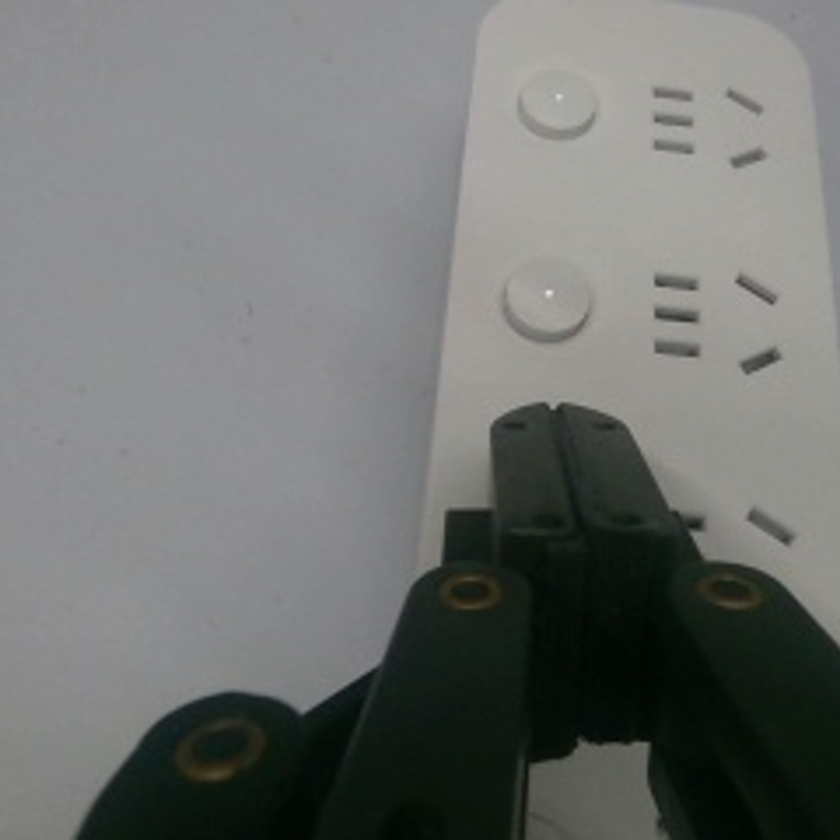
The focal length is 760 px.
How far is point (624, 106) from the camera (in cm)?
14.2
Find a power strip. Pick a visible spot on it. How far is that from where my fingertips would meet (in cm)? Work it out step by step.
Where the fingertips would meet: pixel (528, 463), depth ~ 11.2 cm
Power strip: pixel (642, 299), depth ~ 12.7 cm
Forward = object depth - fingertip depth = 12.7 - 11.2 = 1.5 cm
Right of the fingertips ~ 2.0 cm
Down from the fingertips ~ -2.7 cm
Straight-line distance = sqrt(forward**2 + right**2 + down**2) = sqrt(1.5**2 + 2.0**2 + (-2.7)**2) = 3.7 cm
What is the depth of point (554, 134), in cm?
13.8
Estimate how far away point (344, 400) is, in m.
0.152
